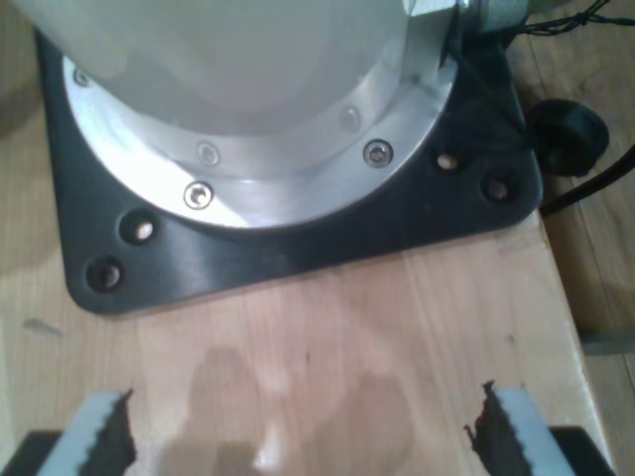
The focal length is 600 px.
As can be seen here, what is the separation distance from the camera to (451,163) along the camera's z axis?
0.19 m

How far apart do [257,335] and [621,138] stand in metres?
0.90

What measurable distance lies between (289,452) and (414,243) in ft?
0.23

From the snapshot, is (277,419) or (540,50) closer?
(277,419)

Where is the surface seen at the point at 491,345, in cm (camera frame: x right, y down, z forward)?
(5.1, 3.0, 17.9)

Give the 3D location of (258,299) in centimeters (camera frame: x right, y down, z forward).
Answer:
(-1.9, 1.8, 18.7)

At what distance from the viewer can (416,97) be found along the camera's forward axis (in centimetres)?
17.8

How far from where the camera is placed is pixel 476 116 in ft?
0.62

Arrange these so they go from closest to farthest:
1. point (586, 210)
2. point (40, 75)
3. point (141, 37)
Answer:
point (141, 37) < point (40, 75) < point (586, 210)

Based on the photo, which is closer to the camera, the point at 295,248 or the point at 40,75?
the point at 295,248

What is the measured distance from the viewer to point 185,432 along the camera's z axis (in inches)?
7.10

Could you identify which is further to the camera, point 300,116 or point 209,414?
point 209,414

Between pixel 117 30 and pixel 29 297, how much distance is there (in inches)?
4.64

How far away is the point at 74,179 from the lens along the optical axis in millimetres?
194

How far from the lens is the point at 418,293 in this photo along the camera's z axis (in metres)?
0.18

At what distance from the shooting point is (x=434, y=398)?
0.582 ft

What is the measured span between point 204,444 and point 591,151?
143 mm

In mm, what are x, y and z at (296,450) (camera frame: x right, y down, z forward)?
(-7, 61, 177)

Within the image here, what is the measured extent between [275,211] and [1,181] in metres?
0.10

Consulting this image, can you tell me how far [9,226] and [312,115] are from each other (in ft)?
0.36

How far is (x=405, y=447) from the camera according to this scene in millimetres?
175

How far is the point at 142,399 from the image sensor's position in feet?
0.60

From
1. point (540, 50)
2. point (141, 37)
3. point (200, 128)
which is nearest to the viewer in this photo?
point (141, 37)
